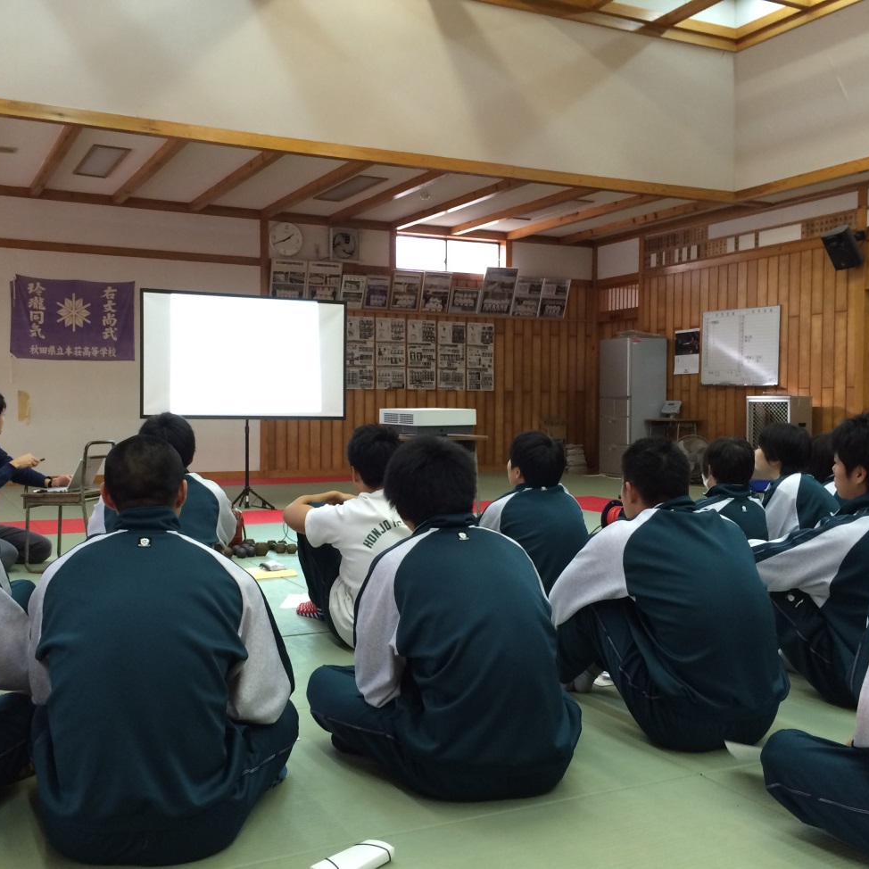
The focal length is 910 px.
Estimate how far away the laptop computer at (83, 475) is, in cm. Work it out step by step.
Edge pixels: (37, 490), (99, 484)
Real size: about 35.2 cm
Apparent size = sqrt((99 - 37)^2 + (490 - 484)^2) = 62 px
Distance from the camera = focal length * real size / apparent size = 910 * 35.2 / 62 = 516.6 cm
